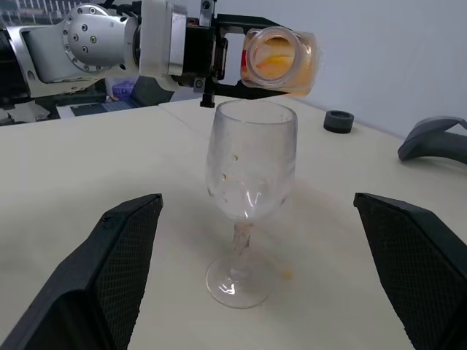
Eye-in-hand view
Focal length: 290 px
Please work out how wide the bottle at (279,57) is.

54 mm

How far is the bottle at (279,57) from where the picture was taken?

199 mm

